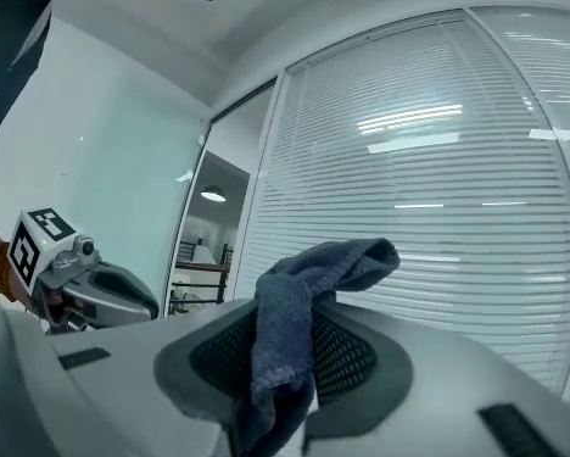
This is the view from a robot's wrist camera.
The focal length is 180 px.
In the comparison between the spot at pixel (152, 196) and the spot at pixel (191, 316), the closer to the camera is the spot at pixel (191, 316).
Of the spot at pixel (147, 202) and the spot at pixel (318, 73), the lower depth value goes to the spot at pixel (318, 73).
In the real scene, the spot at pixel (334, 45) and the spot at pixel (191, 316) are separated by 1291 millimeters, point to point.
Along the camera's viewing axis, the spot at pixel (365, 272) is 113 millimeters out.
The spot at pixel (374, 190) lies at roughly 509 millimeters from the camera.
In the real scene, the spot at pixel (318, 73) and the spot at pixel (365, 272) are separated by 1115 millimeters, point to point.
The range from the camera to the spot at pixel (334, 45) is 729 millimeters.
